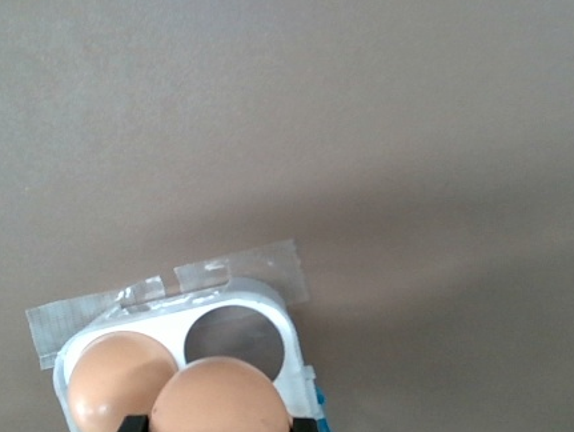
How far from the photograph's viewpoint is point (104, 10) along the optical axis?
21.8 centimetres

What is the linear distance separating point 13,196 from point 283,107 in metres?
0.126

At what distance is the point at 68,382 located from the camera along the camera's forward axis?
182 mm

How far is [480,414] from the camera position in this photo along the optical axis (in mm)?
250

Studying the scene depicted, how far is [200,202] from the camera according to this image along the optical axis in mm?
230

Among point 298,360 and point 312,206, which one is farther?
point 312,206

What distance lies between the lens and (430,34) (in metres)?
0.227

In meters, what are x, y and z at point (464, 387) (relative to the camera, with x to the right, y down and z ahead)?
(0.085, 0.083, 0.247)

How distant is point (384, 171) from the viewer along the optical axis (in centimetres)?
23.3

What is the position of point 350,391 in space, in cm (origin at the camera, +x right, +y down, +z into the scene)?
(3.1, 8.5, 24.5)

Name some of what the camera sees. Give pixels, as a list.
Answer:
- empty dark hollow [233, 334]

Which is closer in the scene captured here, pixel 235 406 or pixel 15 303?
pixel 235 406

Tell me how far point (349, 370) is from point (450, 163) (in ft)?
0.346

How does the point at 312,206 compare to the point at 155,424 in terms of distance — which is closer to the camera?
the point at 155,424

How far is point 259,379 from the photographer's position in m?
0.164

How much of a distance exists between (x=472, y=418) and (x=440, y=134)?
0.137 metres

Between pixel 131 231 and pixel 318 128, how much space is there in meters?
0.095

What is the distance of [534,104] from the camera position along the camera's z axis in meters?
0.233
